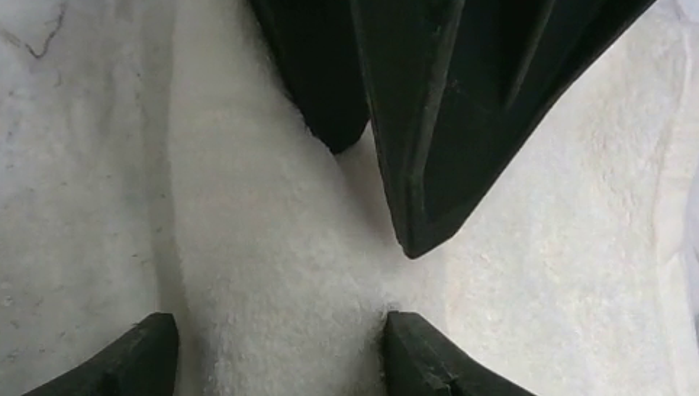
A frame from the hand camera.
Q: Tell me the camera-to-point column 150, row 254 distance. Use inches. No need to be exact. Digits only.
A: 6
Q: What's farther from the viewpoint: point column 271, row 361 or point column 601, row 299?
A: point column 601, row 299
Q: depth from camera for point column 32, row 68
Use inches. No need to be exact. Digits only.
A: 6
